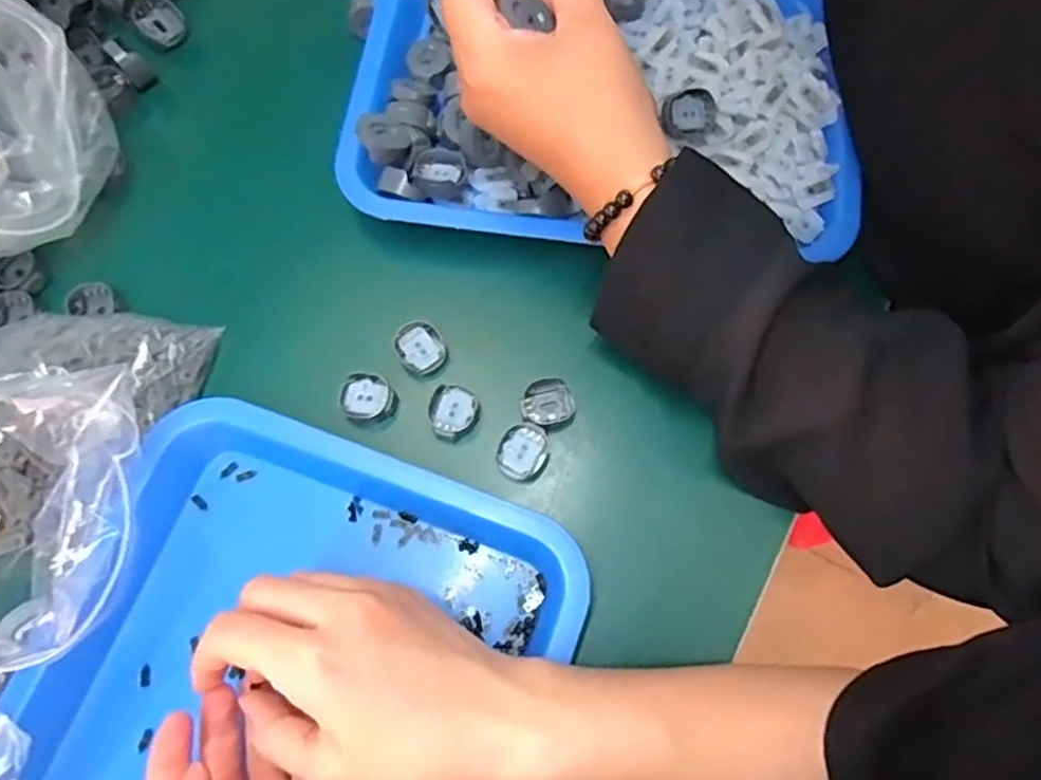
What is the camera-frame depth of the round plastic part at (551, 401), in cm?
37.4
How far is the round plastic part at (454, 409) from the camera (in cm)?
36.9
